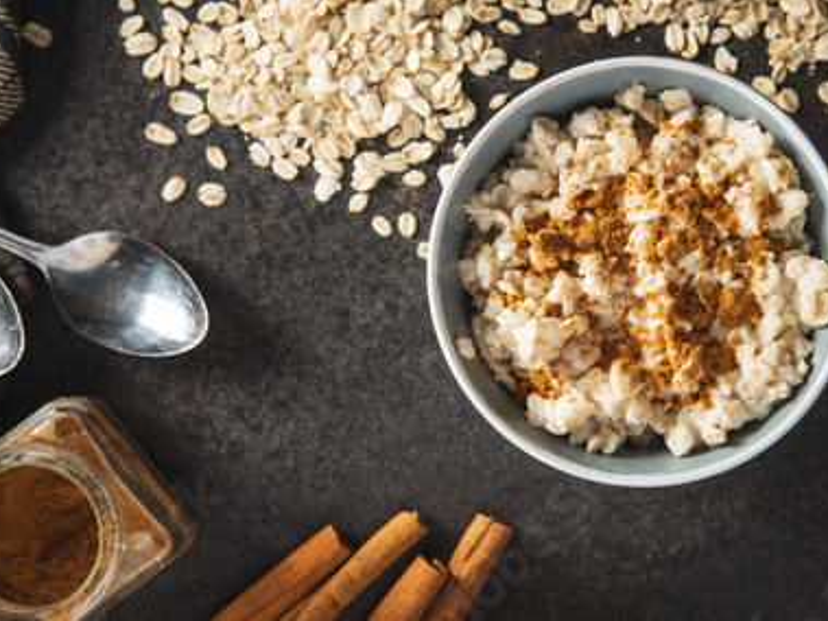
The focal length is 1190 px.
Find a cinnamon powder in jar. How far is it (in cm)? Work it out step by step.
Pixel: (31, 536)
Edges: (9, 469), (51, 604)
Size in the image = sqrt((51 - 9)**2 + (604 - 469)**2) = 141 px
Real size ~ 4.3 cm
Distance from the camera = focal length * real size / size in the image = 1190 * 4.3 / 141 = 36.3 cm
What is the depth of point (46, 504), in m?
0.364
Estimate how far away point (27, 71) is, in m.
0.398
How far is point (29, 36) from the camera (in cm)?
39.7
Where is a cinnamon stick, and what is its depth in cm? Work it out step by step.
Pixel: (411, 591)
Edges: (370, 619), (440, 563)
Size in the image = sqrt((440 - 370)**2 + (619 - 563)**2) = 90 px
Real size ~ 2.9 cm
Distance from the camera = focal length * real size / size in the image = 1190 * 2.9 / 90 = 38.3 cm
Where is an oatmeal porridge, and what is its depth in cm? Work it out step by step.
Pixel: (647, 274)
Edges: (477, 235), (826, 318)
Size in the image = sqrt((826 - 477)**2 + (318 - 235)**2) = 359 px
Real size ~ 10.2 cm
Distance from the camera = focal length * real size / size in the image = 1190 * 10.2 / 359 = 33.8 cm
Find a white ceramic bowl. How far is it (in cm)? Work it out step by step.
Pixel: (560, 110)
Edges: (625, 57), (639, 486)
Size in the image = sqrt((639 - 625)**2 + (486 - 57)**2) = 429 px
Real size ~ 12.3 cm
Distance from the camera = focal length * real size / size in the image = 1190 * 12.3 / 429 = 34.1 cm
